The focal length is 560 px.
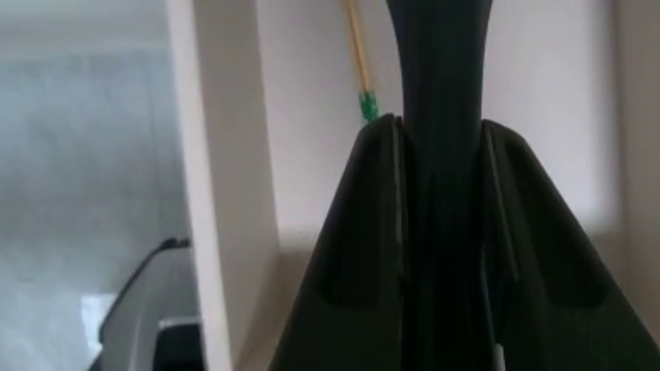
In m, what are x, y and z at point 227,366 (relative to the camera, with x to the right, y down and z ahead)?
(-0.073, 0.131, 0.423)

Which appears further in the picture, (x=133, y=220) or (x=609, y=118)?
(x=133, y=220)

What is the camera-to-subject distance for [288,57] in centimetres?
53.0

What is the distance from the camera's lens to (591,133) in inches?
18.82

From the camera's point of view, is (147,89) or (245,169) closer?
(245,169)

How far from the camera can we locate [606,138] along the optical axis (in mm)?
474

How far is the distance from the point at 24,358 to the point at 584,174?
108.7 cm

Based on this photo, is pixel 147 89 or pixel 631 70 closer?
pixel 631 70

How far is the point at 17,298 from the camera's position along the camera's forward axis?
1.11 meters

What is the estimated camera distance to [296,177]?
54.8cm

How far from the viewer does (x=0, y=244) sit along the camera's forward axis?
1095mm

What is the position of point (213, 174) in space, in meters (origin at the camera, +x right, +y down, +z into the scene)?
(-0.083, -0.009, 0.415)

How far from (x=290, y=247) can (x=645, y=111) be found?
34.4 cm

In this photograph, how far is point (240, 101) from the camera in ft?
1.56

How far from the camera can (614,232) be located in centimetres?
48.3

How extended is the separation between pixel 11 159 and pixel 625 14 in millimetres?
1029

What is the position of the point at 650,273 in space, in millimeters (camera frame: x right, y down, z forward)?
(258, 72, 424)

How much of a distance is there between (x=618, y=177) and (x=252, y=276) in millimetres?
338

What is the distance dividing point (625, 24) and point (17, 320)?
1.14m

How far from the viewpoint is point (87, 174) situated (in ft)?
3.41

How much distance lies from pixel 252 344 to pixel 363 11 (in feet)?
1.02
